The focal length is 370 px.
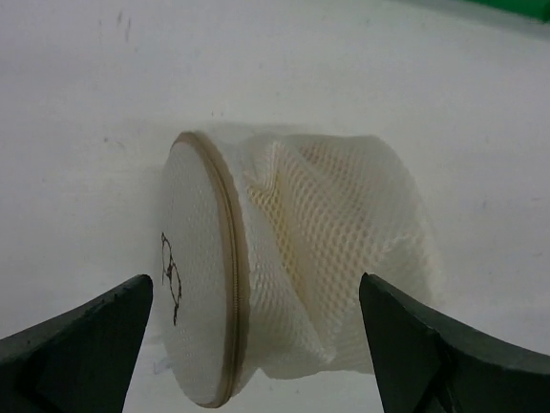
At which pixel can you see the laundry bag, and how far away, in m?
(295, 257), 0.190 m

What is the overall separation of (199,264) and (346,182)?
0.088 metres

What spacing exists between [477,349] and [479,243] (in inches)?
13.08

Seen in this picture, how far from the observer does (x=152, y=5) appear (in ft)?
1.014

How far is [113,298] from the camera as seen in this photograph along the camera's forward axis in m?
0.111

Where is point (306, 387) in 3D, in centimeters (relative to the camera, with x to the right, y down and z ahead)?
(2.7, 16.0, 32.3)

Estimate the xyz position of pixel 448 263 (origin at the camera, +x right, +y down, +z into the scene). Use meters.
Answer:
(0.169, 0.055, 0.356)

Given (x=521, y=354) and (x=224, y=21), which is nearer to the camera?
(x=521, y=354)

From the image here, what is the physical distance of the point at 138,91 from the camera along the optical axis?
0.304m

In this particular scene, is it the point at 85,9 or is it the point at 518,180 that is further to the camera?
the point at 518,180

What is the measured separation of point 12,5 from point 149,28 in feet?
0.324

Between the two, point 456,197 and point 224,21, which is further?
point 456,197

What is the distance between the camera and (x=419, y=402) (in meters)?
0.089

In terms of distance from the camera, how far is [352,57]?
34.4 cm

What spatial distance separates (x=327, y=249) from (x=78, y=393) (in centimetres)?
12.5

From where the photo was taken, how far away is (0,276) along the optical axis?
0.911 feet

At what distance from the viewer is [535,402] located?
5.1cm

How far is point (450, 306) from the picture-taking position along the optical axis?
1.164 feet
